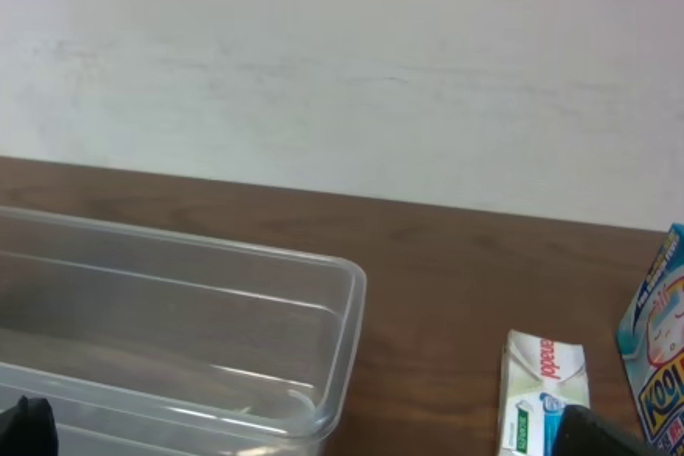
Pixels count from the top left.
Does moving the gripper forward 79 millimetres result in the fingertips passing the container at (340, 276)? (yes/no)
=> no
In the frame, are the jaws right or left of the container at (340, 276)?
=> left
